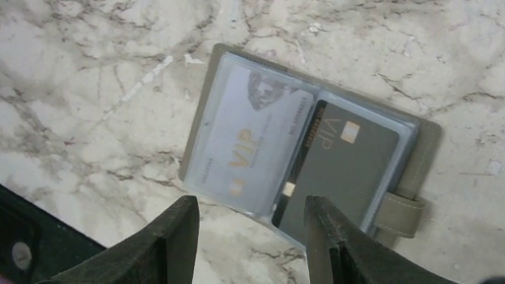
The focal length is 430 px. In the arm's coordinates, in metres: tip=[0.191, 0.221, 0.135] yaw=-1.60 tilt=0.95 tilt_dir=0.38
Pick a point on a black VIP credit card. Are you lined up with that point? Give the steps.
Black VIP credit card: at (346, 154)
Where the gripper would land if lowered vertically: (351, 178)
Error right in the picture ≈ -0.003 m
Error up in the picture ≈ 0.013 m
Picture right, in the arm's axes = (cos(yaw), sin(yaw)) = (cos(-1.60), sin(-1.60)) = (-0.029, -1.000)
Picture up, in the arm's axes = (-sin(yaw), cos(yaw)) = (1.000, -0.029)
Move = error right × picture right + error up × picture up = -0.003 × (-0.029, -1.000) + 0.013 × (1.000, -0.029) = (0.013, 0.003) m
New position = tip + move = (0.191, 0.221) + (0.013, 0.003) = (0.204, 0.224) m
Distance to move = √(0.013² + 0.003²) = 0.013 m
Lined up (within 0.02 m)? 0.013 < 0.02, so yes
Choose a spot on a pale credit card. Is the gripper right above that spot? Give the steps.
Pale credit card: at (235, 173)
Where the gripper would land if lowered vertically: (351, 178)
Error right in the picture ≈ -0.077 m
Error up in the picture ≈ 0.001 m
Picture right, in the arm's axes = (cos(yaw), sin(yaw)) = (cos(-1.60), sin(-1.60)) = (-0.029, -1.000)
Picture up, in the arm's axes = (-sin(yaw), cos(yaw)) = (1.000, -0.029)
Move = error right × picture right + error up × picture up = -0.077 × (-0.029, -1.000) + 0.001 × (1.000, -0.029) = (0.003, 0.077) m
New position = tip + move = (0.191, 0.221) + (0.003, 0.077) = (0.194, 0.298) m
Distance to move = √(0.003² + 0.077²) = 0.077 m
Lined up (within 0.02 m)? 0.077 ≥ 0.02, so no
